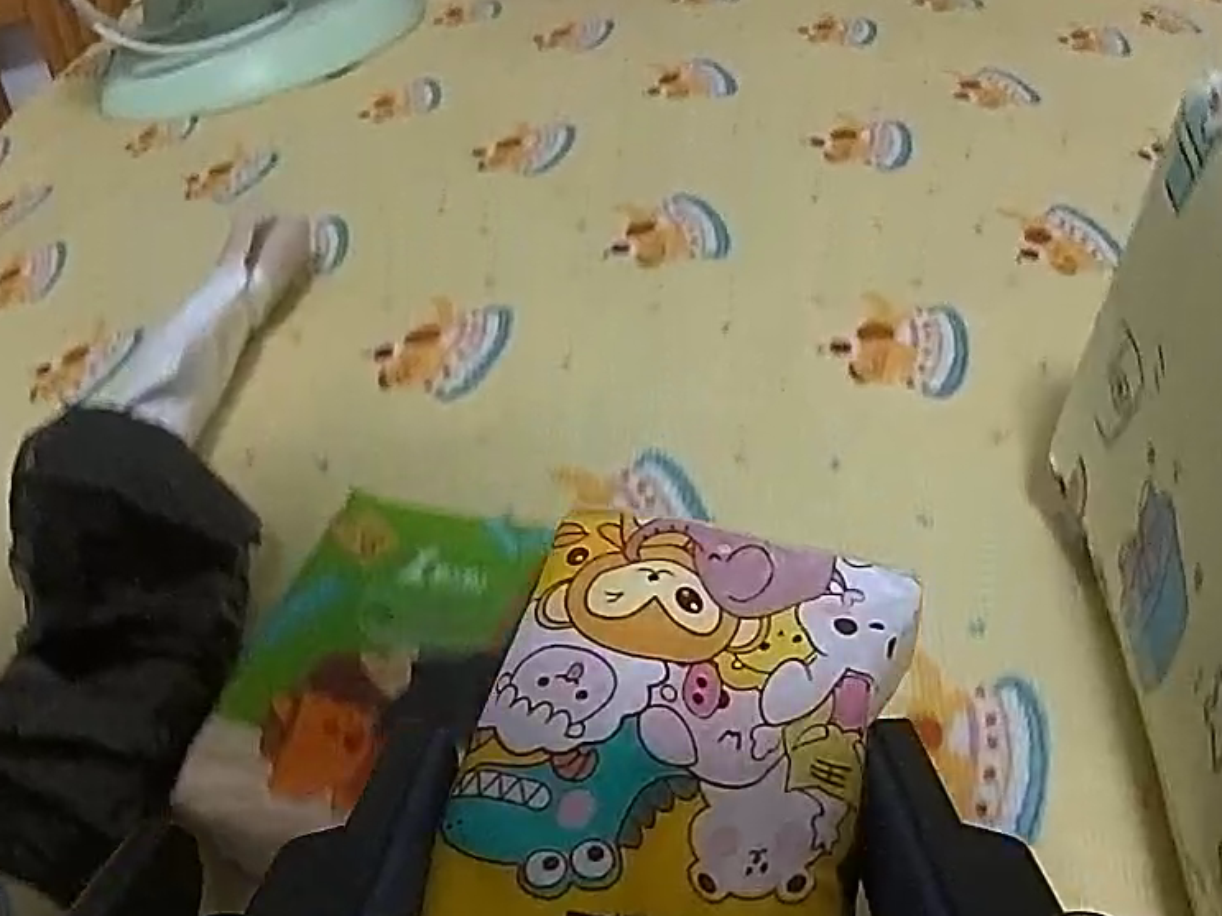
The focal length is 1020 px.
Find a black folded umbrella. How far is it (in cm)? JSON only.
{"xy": [102, 643], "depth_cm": 16.0}
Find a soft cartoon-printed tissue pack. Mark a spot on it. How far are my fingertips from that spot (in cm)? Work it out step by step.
Where the fingertips would meet: pixel (660, 770), depth ≈ 12.9 cm
Soft cartoon-printed tissue pack: pixel (670, 758), depth ≈ 11.0 cm
Ahead = object depth - fingertip depth = 11.0 - 12.9 = -1.9 cm
Right of the fingertips ≈ 0.1 cm
Down from the fingertips ≈ -0.7 cm
Distance = √(ahead² + right² + down²) = √((-1.9)² + 0.1² + (-0.7)²) = 2.0 cm
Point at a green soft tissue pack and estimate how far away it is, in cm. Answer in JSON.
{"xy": [398, 635], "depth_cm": 16.1}
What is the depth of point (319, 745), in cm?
14.7
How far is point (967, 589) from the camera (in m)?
0.191
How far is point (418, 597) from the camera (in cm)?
16.6
